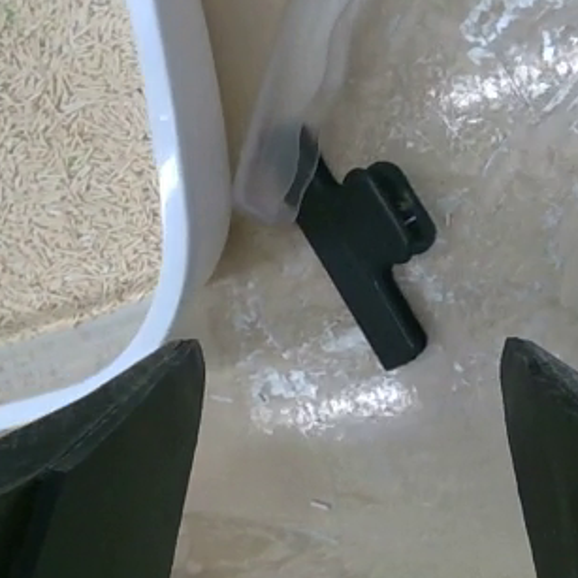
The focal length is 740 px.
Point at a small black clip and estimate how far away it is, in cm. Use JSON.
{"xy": [368, 223], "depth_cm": 26.7}
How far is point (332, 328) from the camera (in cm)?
28.8
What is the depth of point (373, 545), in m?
0.299
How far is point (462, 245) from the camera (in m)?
0.267
